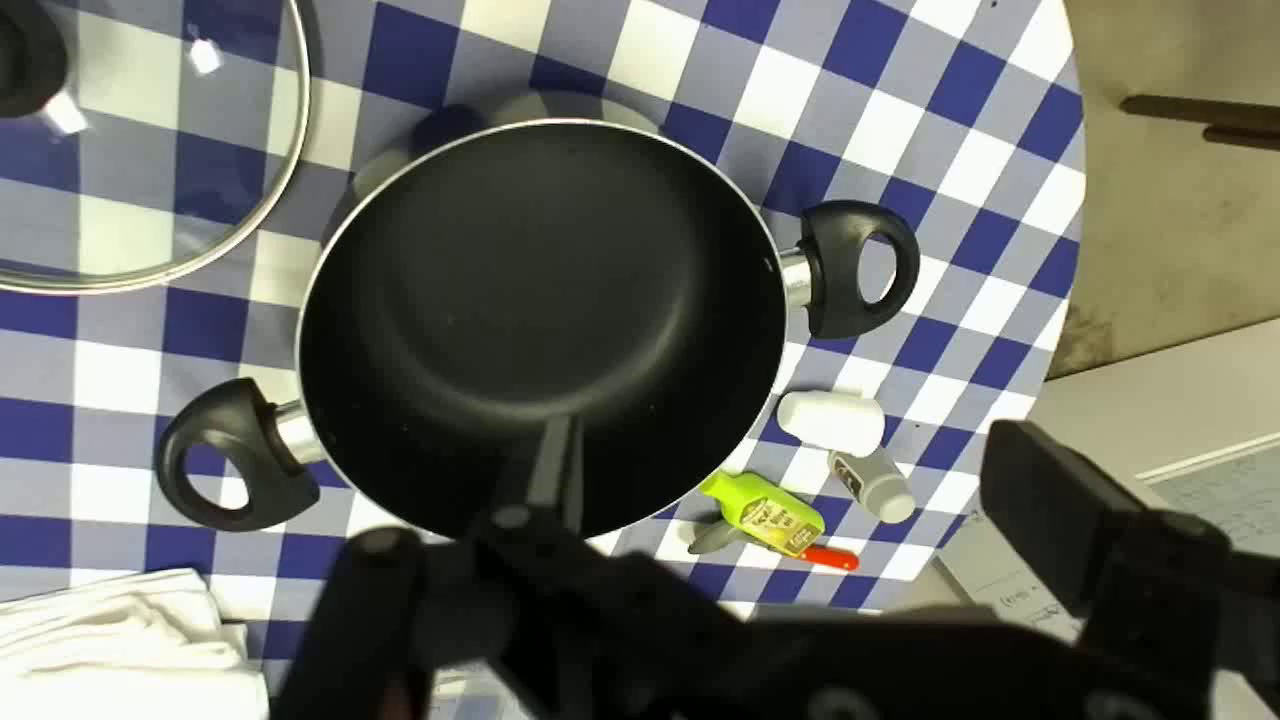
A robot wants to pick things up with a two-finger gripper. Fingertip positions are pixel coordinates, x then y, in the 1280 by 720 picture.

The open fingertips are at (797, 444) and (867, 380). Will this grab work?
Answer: Yes

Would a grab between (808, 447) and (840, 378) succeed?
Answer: Yes

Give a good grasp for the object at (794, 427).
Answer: [[794, 444], [872, 383]]

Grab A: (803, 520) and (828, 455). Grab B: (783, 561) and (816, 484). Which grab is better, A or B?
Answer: B

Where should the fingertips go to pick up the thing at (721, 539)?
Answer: [[769, 552], [805, 484]]

